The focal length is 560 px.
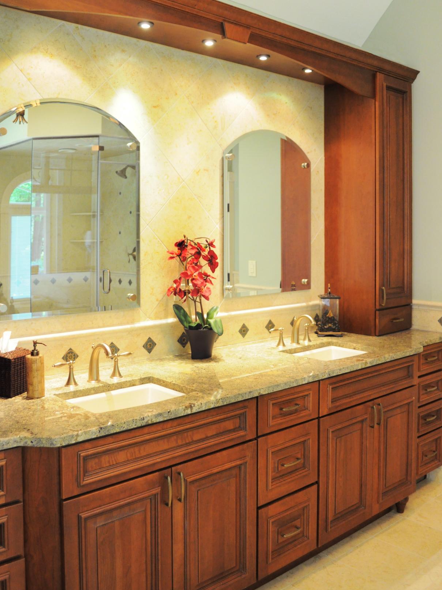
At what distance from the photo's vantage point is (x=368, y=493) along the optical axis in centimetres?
268

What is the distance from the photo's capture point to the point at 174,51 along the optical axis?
2585 mm

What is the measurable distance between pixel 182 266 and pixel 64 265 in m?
0.62

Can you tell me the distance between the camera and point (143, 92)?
97.8 inches

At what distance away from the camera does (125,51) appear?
7.94ft

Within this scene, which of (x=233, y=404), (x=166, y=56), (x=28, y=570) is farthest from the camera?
(x=166, y=56)

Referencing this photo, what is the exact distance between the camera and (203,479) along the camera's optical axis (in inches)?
77.7

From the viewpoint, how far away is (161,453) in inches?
72.7

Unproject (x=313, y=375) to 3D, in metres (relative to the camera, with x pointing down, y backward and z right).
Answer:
(0.33, -2.33, 0.38)

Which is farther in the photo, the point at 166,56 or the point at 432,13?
the point at 432,13

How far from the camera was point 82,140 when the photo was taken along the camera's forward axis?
2294 millimetres

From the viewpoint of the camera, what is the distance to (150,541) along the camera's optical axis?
72.0 inches

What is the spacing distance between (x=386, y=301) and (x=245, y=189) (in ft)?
3.47

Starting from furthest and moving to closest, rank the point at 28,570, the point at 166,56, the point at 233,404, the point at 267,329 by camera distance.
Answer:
1. the point at 267,329
2. the point at 166,56
3. the point at 233,404
4. the point at 28,570

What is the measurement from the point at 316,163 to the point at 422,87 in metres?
0.77

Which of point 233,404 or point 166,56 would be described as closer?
point 233,404

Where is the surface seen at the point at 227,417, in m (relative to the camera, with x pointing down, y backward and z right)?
(0.44, -2.04, 0.02)

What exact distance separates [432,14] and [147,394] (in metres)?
2.72

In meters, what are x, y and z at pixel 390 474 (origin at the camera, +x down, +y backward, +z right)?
(0.90, -2.82, 0.85)

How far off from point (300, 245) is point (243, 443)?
4.75 feet

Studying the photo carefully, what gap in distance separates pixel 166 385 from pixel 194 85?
145 centimetres

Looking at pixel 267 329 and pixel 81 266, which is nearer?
pixel 81 266

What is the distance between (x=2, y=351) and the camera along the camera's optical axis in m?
2.00
